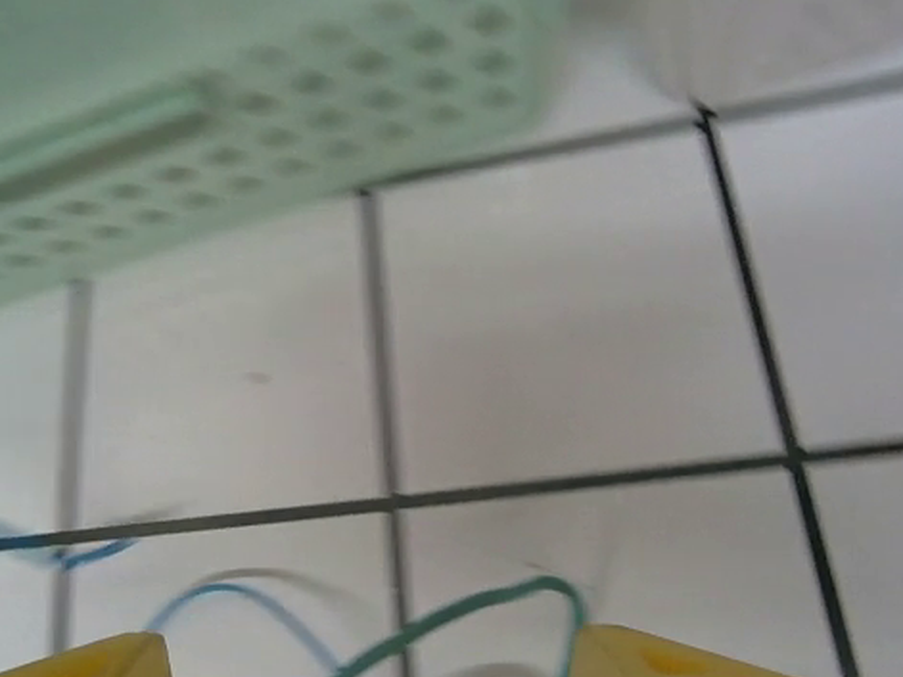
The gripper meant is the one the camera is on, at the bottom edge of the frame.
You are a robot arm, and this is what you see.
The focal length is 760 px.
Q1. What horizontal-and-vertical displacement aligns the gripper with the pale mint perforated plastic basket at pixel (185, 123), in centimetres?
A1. 4.4 centimetres left / 4.8 centimetres up

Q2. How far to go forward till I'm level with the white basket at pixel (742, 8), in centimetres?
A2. 11.6 centimetres

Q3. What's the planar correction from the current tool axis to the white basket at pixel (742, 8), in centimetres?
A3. 8.3 centimetres right / 7.4 centimetres up

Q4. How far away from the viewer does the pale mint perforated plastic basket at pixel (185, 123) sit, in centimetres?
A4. 18.6 centimetres

